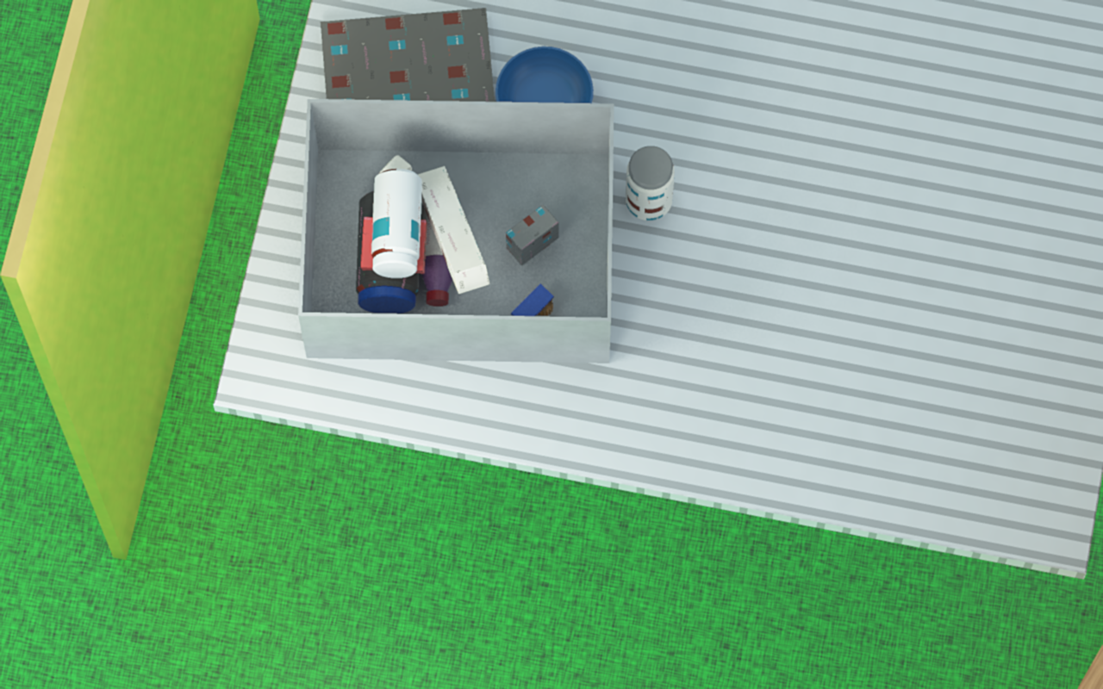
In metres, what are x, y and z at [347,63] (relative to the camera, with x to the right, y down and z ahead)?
(-0.276, -0.381, 5.269)

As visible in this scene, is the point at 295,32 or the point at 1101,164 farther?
the point at 295,32

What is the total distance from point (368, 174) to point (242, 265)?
924 mm

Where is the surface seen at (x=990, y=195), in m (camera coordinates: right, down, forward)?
(0.588, -0.199, 5.217)

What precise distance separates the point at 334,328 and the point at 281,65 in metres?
1.277

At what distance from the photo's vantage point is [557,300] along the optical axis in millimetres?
5168

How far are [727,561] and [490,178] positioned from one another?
982 millimetres

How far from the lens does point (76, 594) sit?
19.489 ft

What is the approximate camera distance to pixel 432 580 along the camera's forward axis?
5947 millimetres

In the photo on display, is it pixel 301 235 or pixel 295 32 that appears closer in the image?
pixel 301 235

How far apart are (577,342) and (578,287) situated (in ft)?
0.435

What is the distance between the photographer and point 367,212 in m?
5.132

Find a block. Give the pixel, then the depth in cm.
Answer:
[533,302], 512.9 cm

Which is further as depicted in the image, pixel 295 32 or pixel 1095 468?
pixel 295 32

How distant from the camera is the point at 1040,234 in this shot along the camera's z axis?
5.199 metres

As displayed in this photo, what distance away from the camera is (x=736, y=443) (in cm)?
510.6

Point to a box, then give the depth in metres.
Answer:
(452,231), 5.055 metres

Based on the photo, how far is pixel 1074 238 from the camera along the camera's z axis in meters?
5.197

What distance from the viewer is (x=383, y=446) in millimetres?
6016
